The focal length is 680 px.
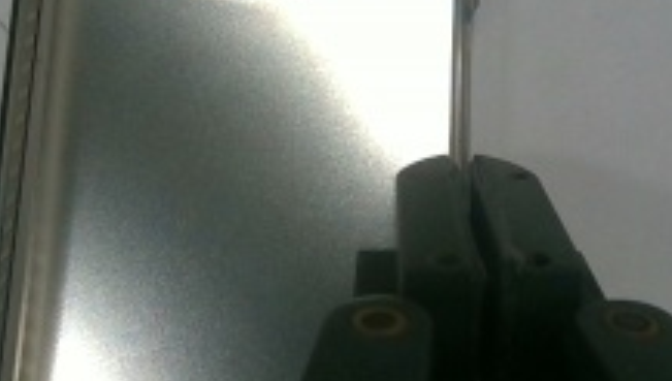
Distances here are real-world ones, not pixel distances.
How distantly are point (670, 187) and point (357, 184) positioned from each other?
0.05 meters

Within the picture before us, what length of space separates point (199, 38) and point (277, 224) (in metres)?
0.03

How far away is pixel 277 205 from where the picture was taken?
0.324ft

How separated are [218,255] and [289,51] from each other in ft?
0.10

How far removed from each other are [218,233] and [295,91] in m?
0.02

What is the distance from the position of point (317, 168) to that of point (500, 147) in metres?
0.03

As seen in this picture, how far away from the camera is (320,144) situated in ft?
0.33

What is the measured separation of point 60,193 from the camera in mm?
103

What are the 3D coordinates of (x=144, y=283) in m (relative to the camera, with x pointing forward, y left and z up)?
(0.100, 0.027, -0.013)

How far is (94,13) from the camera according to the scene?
0.11 m

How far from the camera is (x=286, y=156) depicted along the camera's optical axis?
0.10 metres

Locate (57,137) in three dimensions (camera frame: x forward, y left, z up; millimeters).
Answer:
(104, 41, 8)

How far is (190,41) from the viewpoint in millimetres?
104

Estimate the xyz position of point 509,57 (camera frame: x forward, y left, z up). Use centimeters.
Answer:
(11.3, -3.0, 2.3)

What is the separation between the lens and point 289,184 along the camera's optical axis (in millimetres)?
99

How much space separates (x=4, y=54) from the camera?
134 mm

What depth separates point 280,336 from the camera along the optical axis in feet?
0.32
